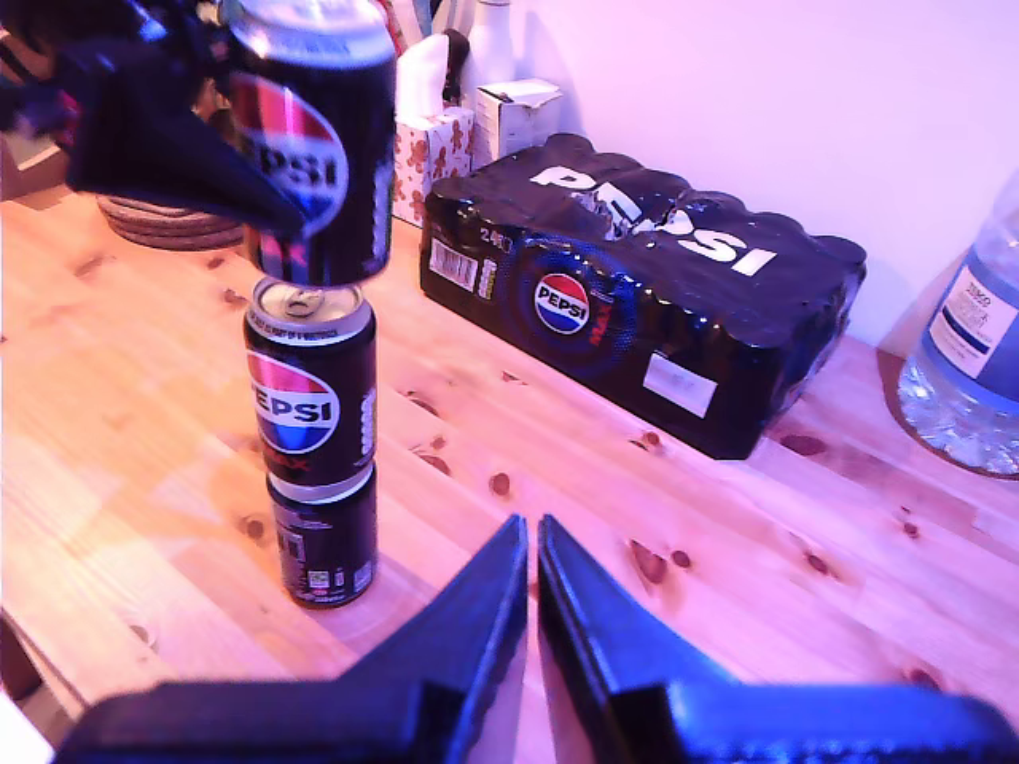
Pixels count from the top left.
How long is it, the shrink-wrapped Pepsi Max multipack? Say it as you would aloud.
=> Forty centimetres.
Please tell me the depth of the shrink-wrapped Pepsi Max multipack as seen from the camera. Say it as you would aloud.
=> Fifty-nine centimetres.
Between the shrink-wrapped Pepsi Max multipack seen at <694, 309> and the top can seen at <309, 32>, how far is it? Say it as you would aloud.
=> Forty centimetres.
What's the distance from my viewpoint to the top can seen at <309, 32>? Say it as you would aloud.
=> Twenty-six centimetres.
